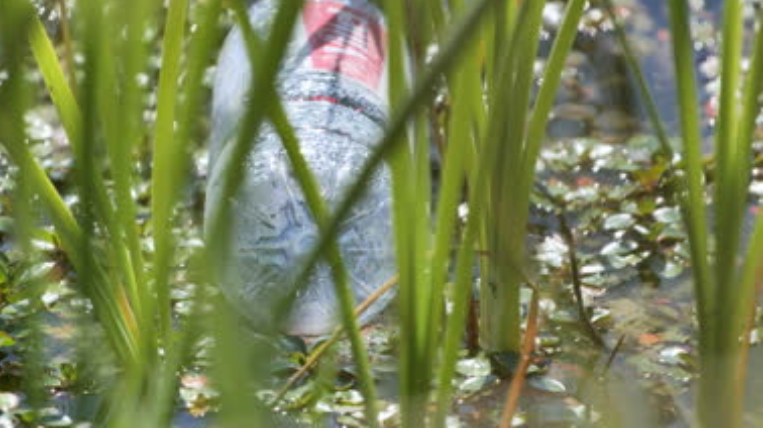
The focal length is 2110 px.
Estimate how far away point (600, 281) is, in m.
1.067
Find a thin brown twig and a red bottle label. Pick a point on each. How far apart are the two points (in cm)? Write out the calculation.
Thin brown twig: at (578, 283), depth ≈ 89.9 cm
Red bottle label: at (346, 41), depth ≈ 111.9 cm
Difference in the image plane ≈ 14.8 cm
Depth difference = 111.9 - 89.9 = 22.0 cm
Straight-line distance = √(difference in the image plane² + depth difference²) = √(14.8² + 22.0²) = 26.5 cm
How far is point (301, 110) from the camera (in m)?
1.100
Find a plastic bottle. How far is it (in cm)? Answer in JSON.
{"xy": [332, 152], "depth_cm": 111.6}
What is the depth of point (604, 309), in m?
1.040
